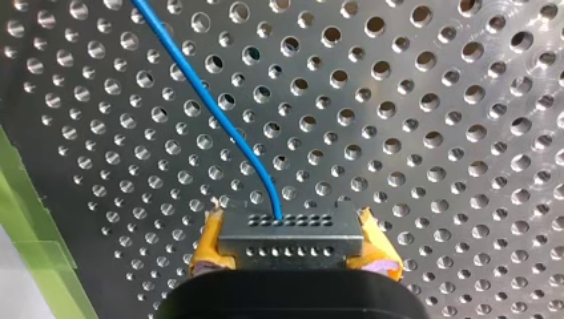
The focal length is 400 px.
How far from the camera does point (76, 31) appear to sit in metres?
0.206

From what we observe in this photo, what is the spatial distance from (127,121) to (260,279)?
0.584ft

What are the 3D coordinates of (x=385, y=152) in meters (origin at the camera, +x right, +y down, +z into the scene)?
(0.053, -0.010, 0.210)

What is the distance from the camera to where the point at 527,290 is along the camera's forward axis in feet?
0.781

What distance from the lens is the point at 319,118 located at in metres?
0.208

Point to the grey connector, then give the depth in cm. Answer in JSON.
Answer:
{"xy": [289, 233], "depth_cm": 11.3}

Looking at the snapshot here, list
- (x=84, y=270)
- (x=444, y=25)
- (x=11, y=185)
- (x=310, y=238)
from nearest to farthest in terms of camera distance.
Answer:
(x=310, y=238), (x=444, y=25), (x=11, y=185), (x=84, y=270)

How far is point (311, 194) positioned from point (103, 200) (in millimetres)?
134

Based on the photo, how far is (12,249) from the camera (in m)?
0.296

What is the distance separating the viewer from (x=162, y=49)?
0.668 ft

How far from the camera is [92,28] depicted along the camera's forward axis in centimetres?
20.4

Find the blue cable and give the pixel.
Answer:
(200, 85)

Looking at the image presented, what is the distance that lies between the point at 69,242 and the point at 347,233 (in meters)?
0.238

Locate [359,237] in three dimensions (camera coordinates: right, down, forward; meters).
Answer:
(0.021, 0.019, 0.112)

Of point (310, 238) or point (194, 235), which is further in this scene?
point (194, 235)

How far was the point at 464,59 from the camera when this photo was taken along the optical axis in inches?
7.23

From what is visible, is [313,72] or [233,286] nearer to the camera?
[233,286]

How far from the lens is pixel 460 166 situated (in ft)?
0.682

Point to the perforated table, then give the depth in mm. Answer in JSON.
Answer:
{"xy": [431, 133], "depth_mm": 210}

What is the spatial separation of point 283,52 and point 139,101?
8.7 centimetres
